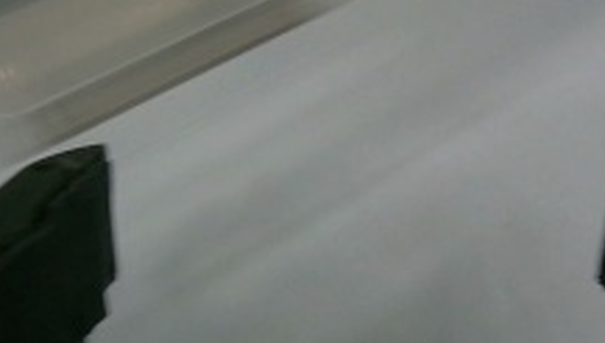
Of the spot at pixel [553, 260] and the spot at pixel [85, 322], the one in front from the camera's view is the spot at pixel [85, 322].
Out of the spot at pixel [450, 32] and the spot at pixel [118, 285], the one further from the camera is the spot at pixel [450, 32].
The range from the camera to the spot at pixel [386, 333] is 0.142 meters.
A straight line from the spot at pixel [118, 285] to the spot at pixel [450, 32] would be 0.130 meters long.
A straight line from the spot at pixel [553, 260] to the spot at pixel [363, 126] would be 0.063 meters long.
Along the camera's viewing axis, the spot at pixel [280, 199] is 0.163 meters out.
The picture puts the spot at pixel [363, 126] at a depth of 0.177 meters.
